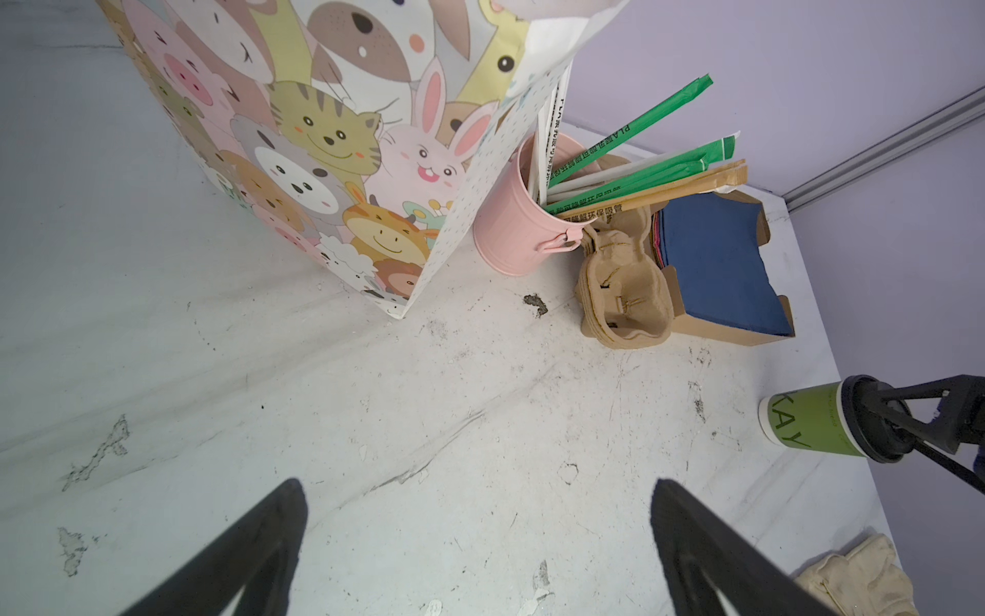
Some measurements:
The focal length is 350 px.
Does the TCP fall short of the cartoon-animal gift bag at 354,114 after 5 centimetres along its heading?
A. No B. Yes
B.

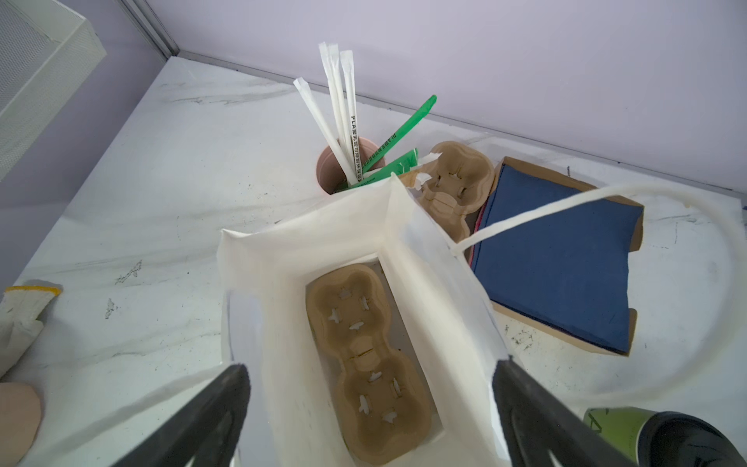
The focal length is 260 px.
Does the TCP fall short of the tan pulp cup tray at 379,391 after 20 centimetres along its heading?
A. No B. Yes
A.

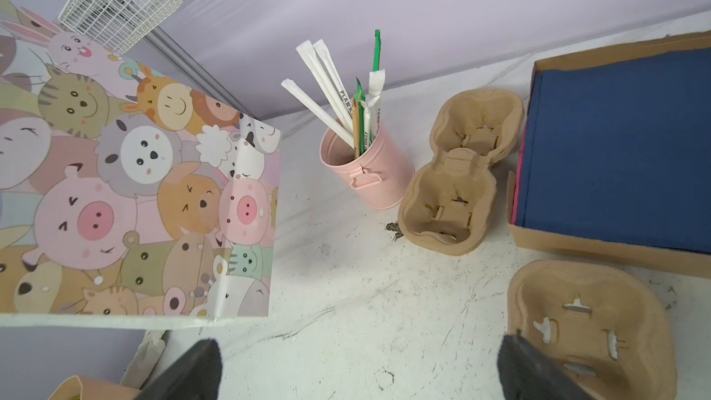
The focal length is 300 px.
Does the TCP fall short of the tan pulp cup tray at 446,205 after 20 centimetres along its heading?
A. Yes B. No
A.

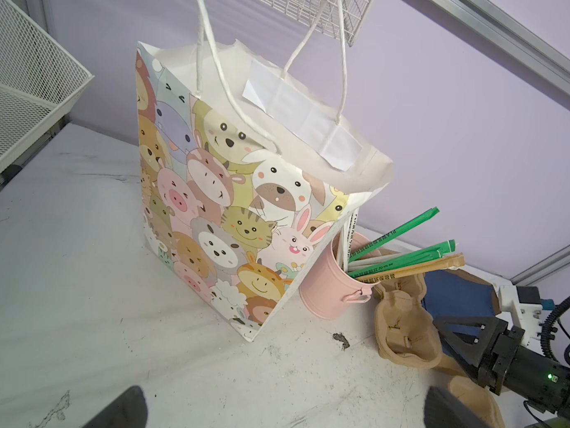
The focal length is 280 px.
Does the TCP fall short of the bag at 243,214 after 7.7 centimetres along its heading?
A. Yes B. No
A.

